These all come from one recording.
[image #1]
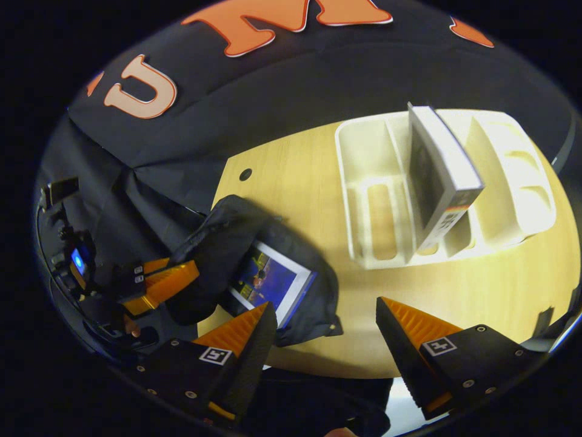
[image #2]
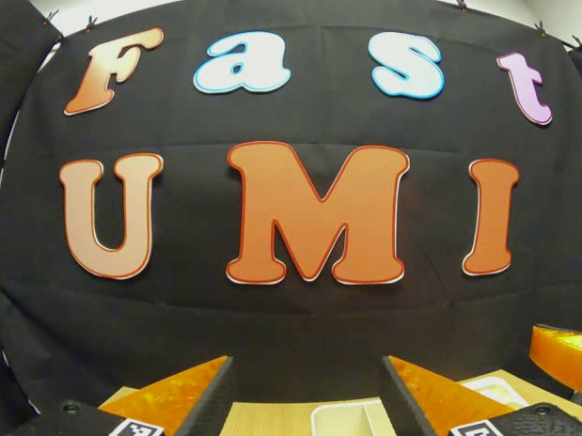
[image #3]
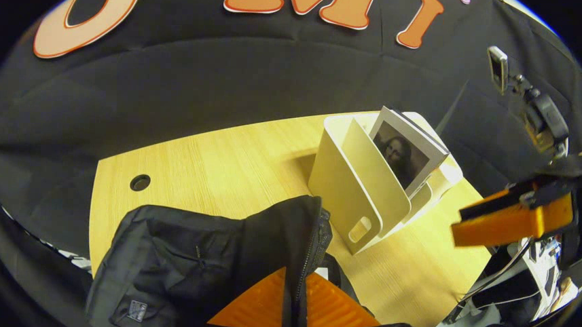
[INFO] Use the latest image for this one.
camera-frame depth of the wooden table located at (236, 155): 54 centimeters
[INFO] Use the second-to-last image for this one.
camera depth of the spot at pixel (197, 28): 61 centimeters
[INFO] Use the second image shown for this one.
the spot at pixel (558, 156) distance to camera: 60 centimeters
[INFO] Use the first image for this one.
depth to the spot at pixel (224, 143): 66 centimeters
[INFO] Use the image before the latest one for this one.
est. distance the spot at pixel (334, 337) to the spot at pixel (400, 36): 84 centimeters
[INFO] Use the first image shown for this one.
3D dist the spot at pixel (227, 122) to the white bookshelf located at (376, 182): 49 centimeters
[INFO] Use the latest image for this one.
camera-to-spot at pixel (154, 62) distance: 34 centimeters
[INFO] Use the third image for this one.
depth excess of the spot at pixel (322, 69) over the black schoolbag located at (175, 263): 27 centimeters
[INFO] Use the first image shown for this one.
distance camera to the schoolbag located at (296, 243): 41 centimeters
